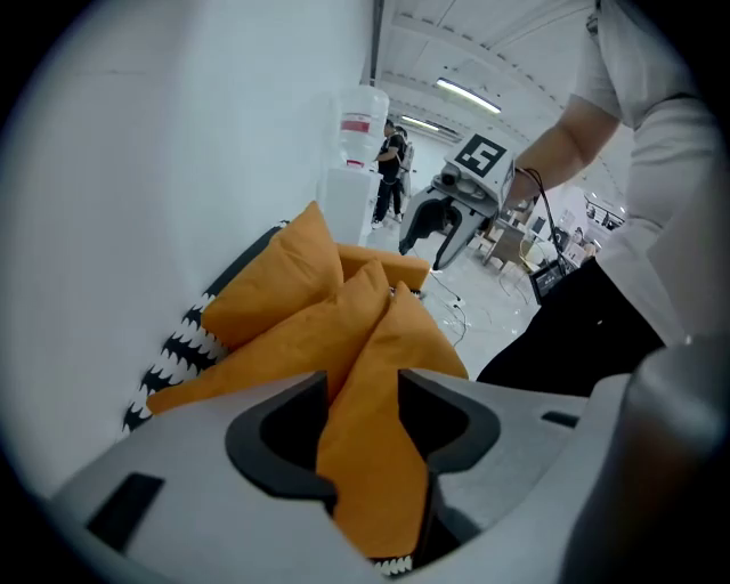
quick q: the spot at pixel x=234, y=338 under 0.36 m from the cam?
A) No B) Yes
B
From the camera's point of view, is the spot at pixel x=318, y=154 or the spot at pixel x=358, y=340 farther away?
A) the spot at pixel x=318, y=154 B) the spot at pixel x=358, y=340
A
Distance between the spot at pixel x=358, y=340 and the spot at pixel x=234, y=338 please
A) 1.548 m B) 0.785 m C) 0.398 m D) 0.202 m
D
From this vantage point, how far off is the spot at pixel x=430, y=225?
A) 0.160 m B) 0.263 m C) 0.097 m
B
